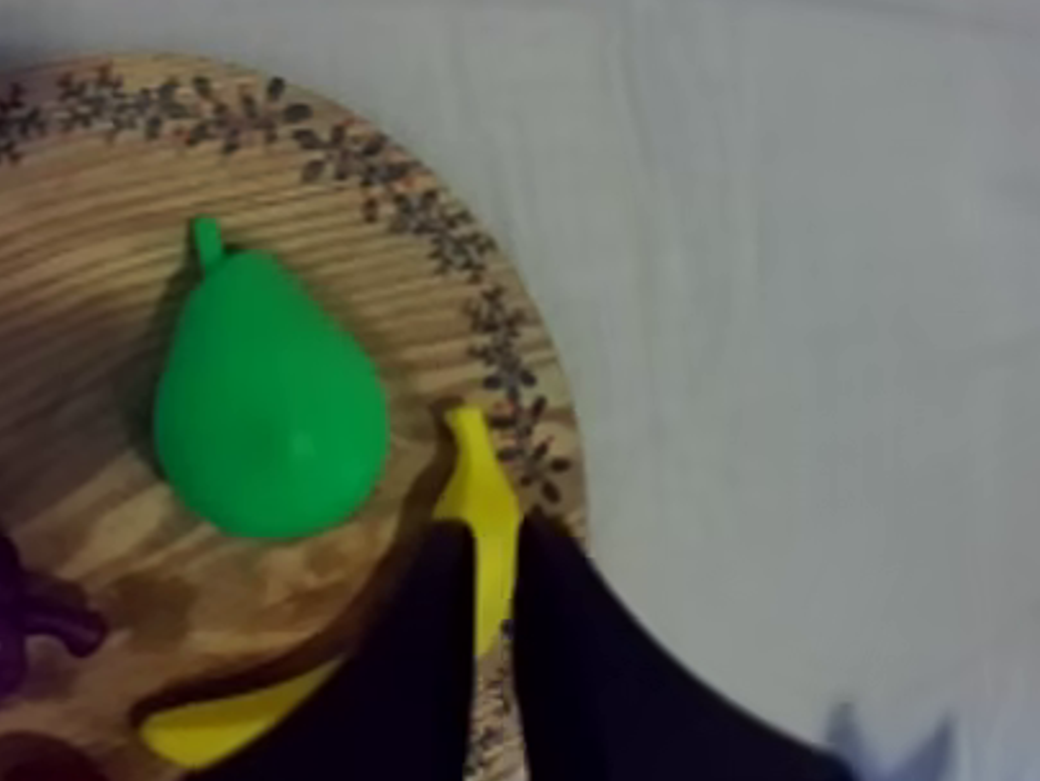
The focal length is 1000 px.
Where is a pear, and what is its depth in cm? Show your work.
Location: (270, 404)
Edge pixels: (247, 535), (301, 286)
Size in the image = √((301 − 247)² + (535 − 286)²) = 255 px
Actual size ≈ 7.6 cm
Distance = focal length × actual size / size in the image = 1000 × 7.6 / 255 = 29.8 cm
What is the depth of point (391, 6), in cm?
34.8
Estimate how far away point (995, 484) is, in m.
0.515
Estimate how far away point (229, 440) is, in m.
0.276
